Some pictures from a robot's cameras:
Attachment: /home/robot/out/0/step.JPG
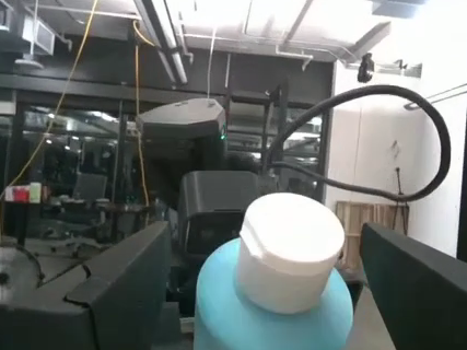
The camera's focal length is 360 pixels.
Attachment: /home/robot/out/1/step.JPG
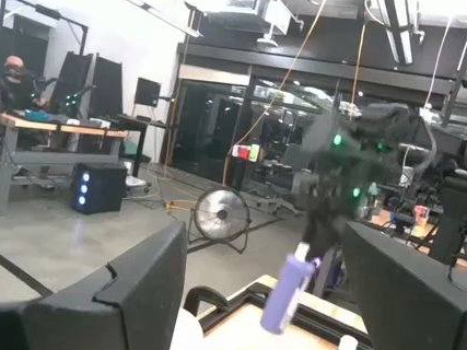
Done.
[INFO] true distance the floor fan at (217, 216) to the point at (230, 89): 8.4 feet
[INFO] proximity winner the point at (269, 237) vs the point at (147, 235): the point at (147, 235)
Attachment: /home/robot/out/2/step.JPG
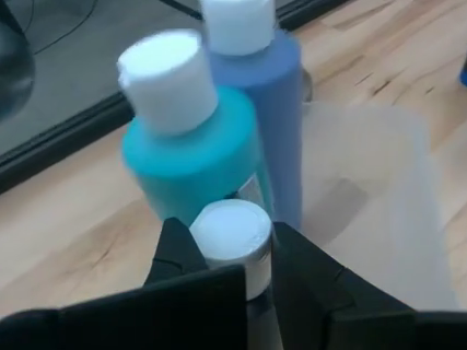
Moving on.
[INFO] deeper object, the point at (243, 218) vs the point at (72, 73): the point at (72, 73)
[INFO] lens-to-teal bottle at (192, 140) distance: 0.4 feet
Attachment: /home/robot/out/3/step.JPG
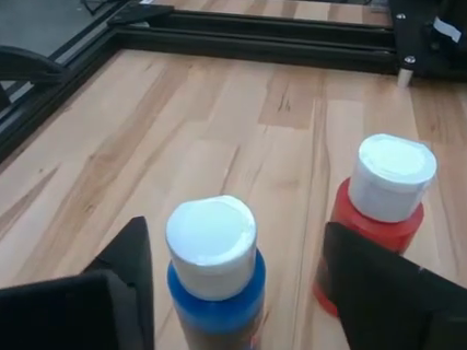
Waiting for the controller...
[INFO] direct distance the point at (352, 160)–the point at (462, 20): 0.6 feet
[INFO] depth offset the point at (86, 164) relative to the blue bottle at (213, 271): 0.6 feet
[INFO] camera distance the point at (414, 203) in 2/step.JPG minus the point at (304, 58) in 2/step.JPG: -0.5 feet
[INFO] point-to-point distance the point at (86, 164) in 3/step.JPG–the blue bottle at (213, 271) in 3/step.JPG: 0.7 feet
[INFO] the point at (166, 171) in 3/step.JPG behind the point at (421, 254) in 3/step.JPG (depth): 0.2 feet
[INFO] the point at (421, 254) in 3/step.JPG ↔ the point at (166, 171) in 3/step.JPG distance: 0.6 feet
